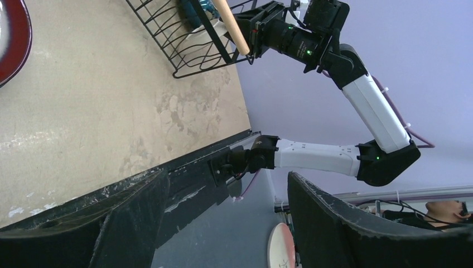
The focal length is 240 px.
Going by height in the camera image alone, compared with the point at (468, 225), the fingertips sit higher.
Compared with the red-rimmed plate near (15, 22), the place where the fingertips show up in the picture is lower.
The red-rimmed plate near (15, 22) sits 26.9 centimeters from the camera.
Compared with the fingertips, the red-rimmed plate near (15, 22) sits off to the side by 24.5 centimeters to the left.
